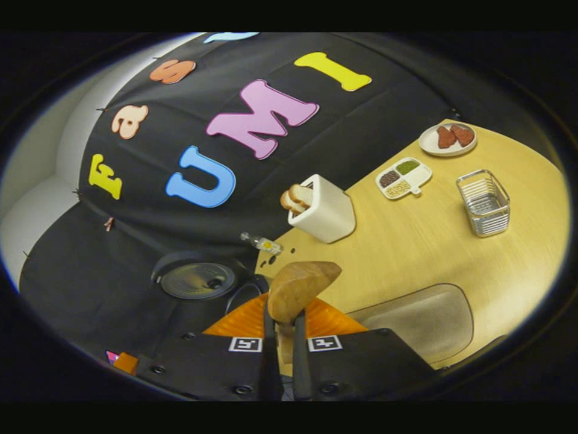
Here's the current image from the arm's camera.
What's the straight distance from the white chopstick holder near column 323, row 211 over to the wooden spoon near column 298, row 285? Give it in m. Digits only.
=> 0.361
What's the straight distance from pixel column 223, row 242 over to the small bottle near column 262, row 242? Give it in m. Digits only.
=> 0.301
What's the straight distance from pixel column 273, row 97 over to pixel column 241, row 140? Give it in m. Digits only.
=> 0.219
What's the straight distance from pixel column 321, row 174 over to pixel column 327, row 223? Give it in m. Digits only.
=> 0.303
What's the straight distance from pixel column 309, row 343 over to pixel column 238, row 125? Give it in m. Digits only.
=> 0.661
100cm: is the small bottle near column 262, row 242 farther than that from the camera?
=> Nope.
